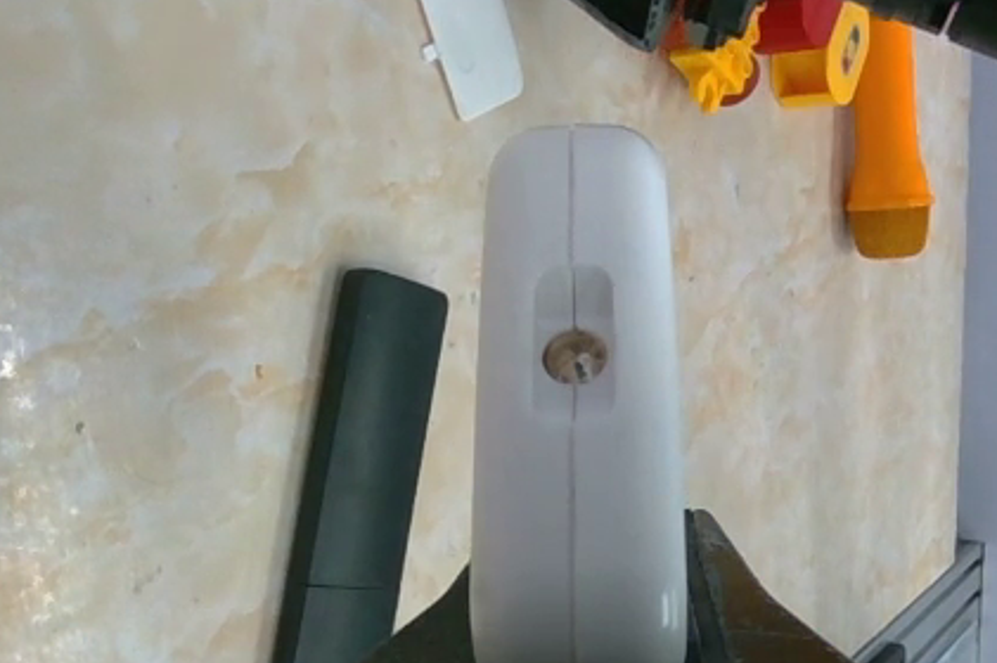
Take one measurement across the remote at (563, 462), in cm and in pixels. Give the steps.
Real size ~ 1.7 cm
Endpoints: (474, 462), (683, 462)
Apparent size = 683 - 474 = 209 px
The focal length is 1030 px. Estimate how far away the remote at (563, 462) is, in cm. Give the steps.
Distance from the camera = focal length * real size / apparent size = 1030 * 1.7 / 209 = 8.4 cm
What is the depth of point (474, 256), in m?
0.354
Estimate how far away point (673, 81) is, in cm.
44.6
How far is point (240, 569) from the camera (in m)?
0.288
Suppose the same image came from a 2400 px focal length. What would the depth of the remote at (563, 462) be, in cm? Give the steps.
Distance from the camera = focal length * real size / apparent size = 2400 * 1.7 / 209 = 19.5 cm
